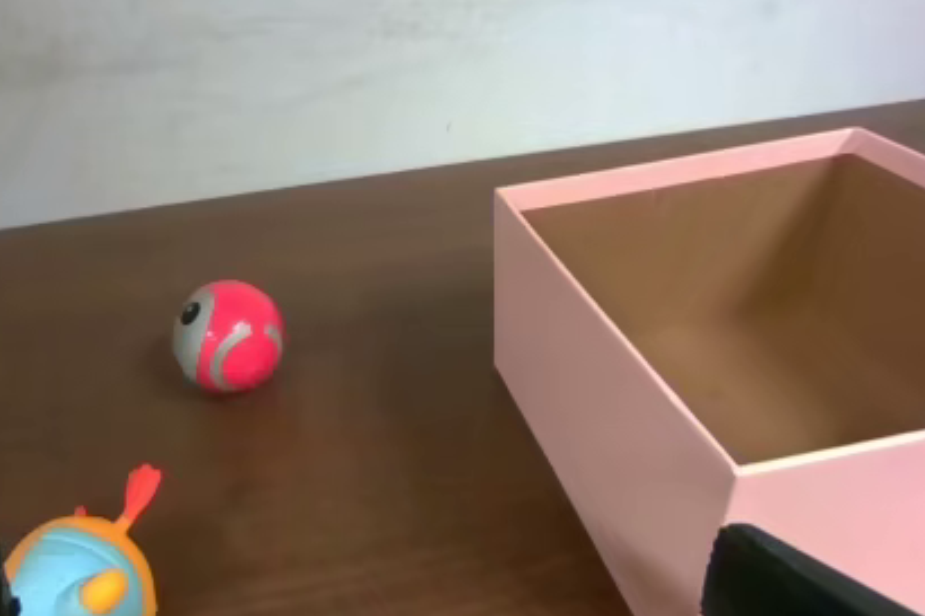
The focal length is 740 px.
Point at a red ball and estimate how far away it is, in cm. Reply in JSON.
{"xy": [224, 337], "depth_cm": 37.5}
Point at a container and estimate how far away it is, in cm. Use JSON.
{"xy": [612, 468], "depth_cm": 26.5}
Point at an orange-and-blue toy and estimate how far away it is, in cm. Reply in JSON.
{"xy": [73, 605], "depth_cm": 24.5}
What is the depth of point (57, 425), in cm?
39.6
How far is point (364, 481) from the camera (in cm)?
33.9
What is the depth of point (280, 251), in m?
0.53
